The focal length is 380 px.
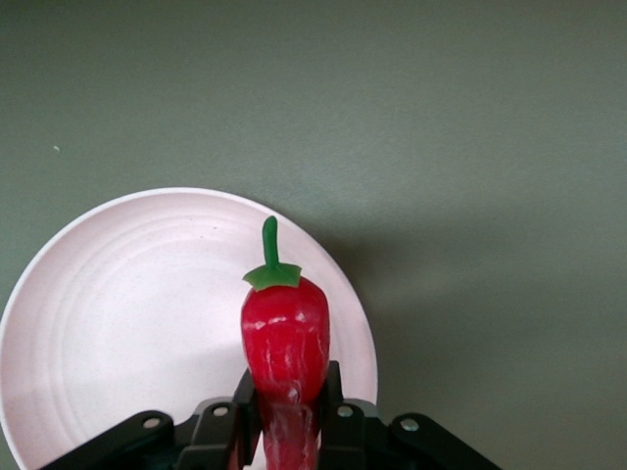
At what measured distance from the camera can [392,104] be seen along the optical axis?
8.38 inches

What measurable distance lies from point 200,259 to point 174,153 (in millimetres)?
63

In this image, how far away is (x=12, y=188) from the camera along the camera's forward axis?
0.725ft

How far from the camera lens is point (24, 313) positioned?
19.9cm

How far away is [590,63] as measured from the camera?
0.209 m

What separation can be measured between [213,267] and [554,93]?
21.4 cm

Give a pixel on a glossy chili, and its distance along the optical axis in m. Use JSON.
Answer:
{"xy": [285, 343], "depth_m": 0.125}

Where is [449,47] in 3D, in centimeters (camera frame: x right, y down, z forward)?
(7.4, -10.7, 21.1)

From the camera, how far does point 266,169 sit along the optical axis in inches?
8.45

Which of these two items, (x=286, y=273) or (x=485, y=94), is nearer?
(x=286, y=273)

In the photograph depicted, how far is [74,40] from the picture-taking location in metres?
0.216

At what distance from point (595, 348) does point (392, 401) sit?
0.392 feet

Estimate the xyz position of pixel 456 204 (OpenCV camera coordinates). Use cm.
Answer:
(7.9, -2.0, 21.3)

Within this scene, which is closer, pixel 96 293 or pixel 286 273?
pixel 286 273

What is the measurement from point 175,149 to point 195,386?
0.137 metres

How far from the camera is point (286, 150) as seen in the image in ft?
0.703

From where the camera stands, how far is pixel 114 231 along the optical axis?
20.5 cm

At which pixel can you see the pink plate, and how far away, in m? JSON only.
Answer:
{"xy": [119, 324], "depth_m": 0.217}
